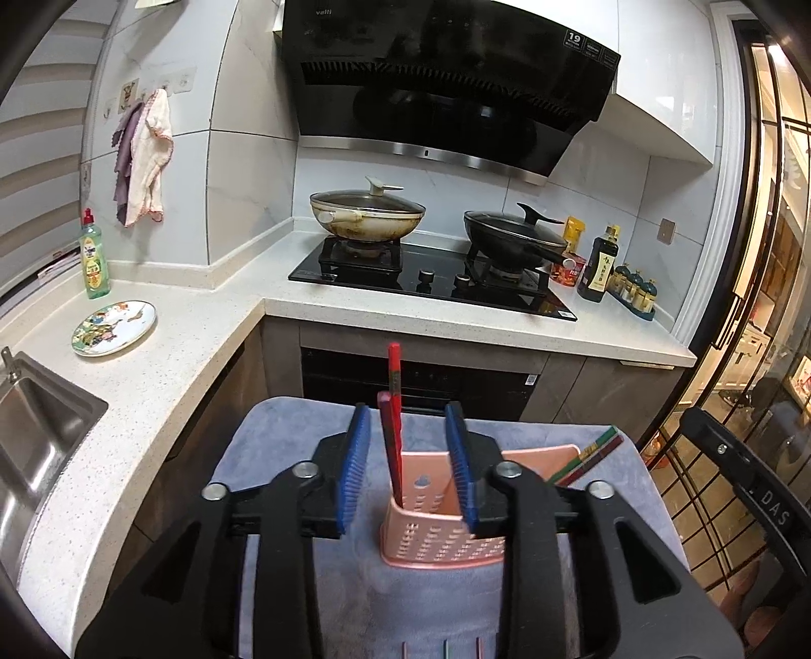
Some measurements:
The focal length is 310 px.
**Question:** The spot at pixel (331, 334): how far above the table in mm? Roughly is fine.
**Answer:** 0 mm

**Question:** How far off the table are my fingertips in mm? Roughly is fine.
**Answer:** 264 mm

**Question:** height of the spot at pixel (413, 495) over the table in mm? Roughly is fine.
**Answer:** 84 mm

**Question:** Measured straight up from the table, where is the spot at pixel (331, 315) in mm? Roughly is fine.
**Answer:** 50 mm

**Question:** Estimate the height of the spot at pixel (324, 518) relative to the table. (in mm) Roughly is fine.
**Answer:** 283 mm

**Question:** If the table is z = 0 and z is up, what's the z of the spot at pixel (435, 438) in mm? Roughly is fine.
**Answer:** 0 mm

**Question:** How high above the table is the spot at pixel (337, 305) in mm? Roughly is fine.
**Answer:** 71 mm

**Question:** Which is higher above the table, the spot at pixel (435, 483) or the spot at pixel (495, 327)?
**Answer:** the spot at pixel (435, 483)

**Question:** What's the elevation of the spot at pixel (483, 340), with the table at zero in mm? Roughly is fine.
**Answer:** 29 mm

